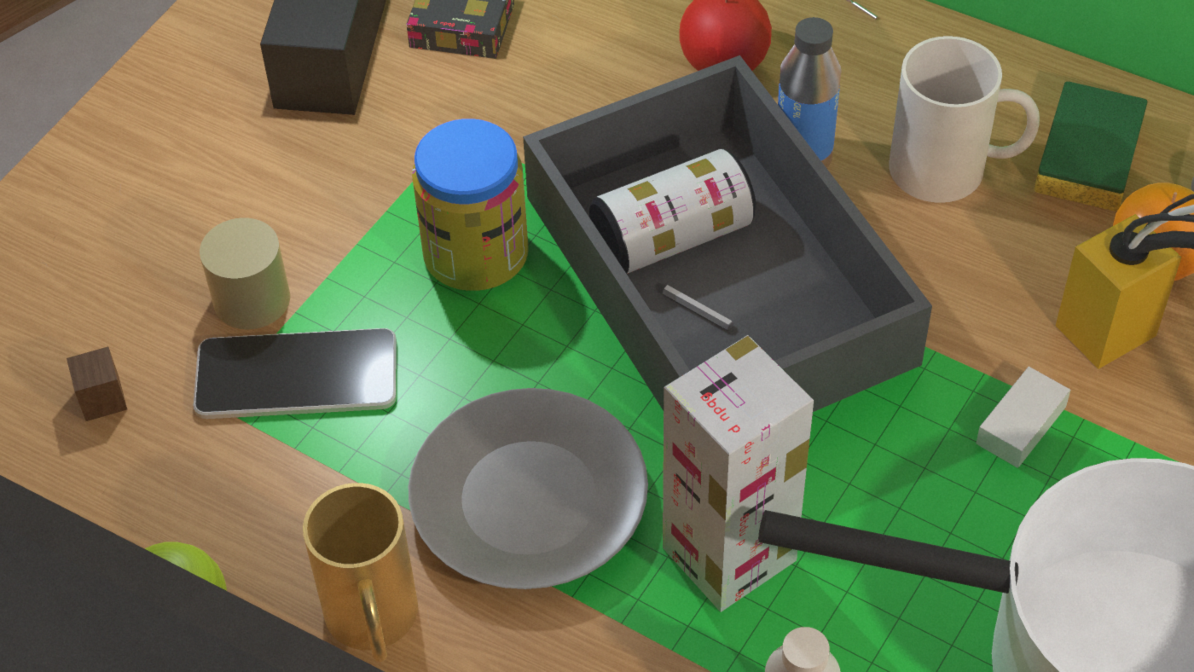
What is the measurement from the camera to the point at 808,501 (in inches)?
60.27

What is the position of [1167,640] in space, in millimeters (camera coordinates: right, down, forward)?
(403, 215, 1449)

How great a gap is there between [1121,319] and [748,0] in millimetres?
434

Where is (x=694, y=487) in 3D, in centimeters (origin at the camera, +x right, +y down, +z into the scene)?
(6.6, 10.3, 139.3)

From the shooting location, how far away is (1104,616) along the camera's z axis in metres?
1.462

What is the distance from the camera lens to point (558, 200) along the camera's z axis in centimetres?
163.5

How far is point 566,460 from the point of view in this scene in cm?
155.3

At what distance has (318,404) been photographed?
1.584m

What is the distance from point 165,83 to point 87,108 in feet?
0.232

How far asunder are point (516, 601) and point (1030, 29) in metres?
0.780

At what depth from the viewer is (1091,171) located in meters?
1.687

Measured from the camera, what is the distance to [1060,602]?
1.469 meters

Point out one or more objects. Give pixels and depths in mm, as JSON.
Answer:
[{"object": "phone", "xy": [296, 373], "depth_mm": 1603}]

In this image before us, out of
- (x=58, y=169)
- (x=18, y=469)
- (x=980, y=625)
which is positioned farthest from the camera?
(x=58, y=169)

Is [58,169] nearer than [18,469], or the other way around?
[18,469]

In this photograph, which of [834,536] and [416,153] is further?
[416,153]

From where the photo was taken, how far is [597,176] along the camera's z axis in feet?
5.664

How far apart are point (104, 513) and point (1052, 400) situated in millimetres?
719
